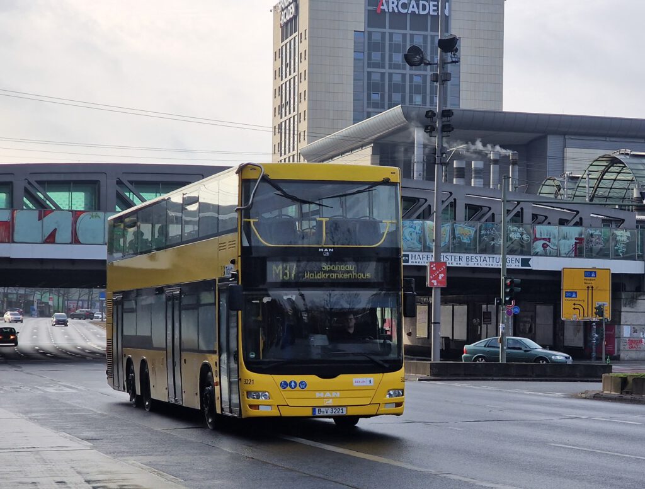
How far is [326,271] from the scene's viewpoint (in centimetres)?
1543

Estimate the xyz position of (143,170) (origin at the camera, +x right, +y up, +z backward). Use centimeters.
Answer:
(-1018, 422, -6169)

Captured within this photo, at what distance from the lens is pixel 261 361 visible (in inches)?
596

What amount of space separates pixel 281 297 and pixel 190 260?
3.15 m

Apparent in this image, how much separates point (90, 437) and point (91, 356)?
3981 cm

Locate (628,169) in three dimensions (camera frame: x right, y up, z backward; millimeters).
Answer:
(21237, 5217, -75000)

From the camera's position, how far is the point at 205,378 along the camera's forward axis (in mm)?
17234

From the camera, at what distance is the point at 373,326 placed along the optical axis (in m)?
15.5

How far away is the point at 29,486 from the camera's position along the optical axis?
10.2m

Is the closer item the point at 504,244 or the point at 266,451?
the point at 266,451

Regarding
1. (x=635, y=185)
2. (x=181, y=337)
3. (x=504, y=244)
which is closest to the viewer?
(x=181, y=337)

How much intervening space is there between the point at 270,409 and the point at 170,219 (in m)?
5.68

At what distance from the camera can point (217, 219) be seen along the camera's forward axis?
16.5 m

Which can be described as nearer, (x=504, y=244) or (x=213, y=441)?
(x=213, y=441)

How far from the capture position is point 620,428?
18.4m

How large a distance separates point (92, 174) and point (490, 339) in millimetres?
26087

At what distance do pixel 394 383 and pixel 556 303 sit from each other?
156 feet

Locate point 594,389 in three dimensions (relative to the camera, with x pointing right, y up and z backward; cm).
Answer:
(808, -429, -3209)

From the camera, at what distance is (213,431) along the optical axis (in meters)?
17.2

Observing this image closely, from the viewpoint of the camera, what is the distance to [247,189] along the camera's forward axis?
15516 millimetres

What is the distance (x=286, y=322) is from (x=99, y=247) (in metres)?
40.7

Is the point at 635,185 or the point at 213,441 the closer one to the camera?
the point at 213,441

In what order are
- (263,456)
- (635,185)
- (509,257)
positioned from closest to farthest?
(263,456), (509,257), (635,185)
